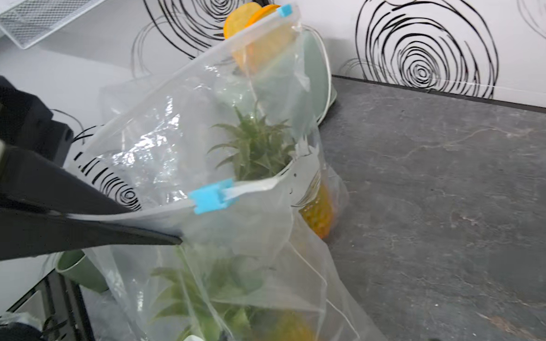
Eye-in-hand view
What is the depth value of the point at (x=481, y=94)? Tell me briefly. About 53.3 cm from the camera.
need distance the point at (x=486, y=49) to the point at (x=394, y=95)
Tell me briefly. My estimate is 18.9 cm.
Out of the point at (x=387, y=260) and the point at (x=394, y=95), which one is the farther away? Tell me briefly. The point at (x=394, y=95), by depth.
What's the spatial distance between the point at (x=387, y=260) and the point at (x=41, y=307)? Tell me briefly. 69.2 cm or so.
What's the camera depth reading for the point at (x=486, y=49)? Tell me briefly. 48.1 cm from the camera.
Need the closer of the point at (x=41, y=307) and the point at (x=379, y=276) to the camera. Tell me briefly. The point at (x=379, y=276).
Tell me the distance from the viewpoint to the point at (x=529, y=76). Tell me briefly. That's 44.9 cm.
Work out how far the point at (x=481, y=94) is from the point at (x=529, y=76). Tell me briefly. That's roughly 8.8 cm.
